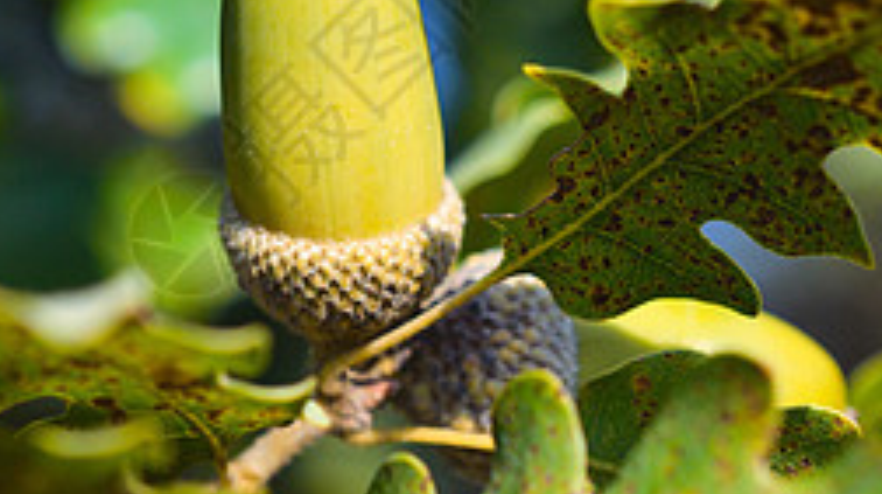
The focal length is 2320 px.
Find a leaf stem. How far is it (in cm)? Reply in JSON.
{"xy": [425, 439], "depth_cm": 15.8}
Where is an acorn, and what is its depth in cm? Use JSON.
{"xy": [327, 106], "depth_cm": 14.9}
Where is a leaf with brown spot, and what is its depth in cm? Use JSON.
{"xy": [813, 99], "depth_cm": 14.4}
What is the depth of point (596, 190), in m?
0.153
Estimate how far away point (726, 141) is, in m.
0.149
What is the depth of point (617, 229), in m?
0.154
